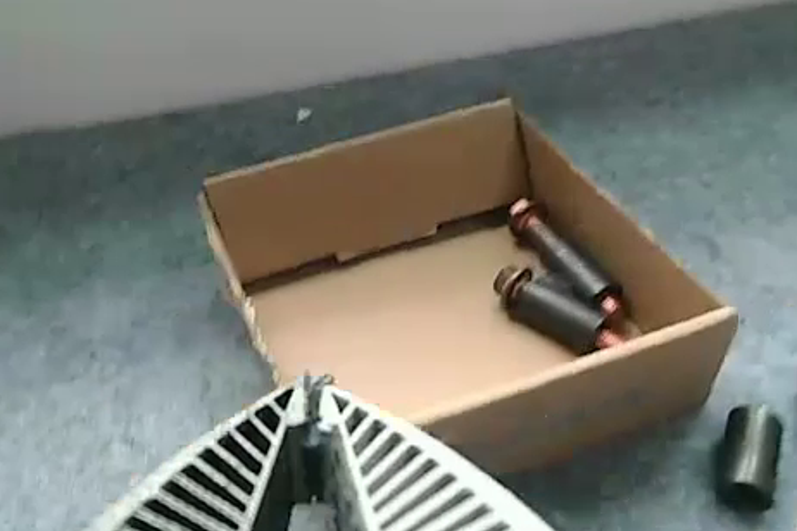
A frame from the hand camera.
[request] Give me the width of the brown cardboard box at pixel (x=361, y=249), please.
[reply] around 16.3 cm
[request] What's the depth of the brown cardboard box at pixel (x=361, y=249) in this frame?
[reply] around 36.2 cm
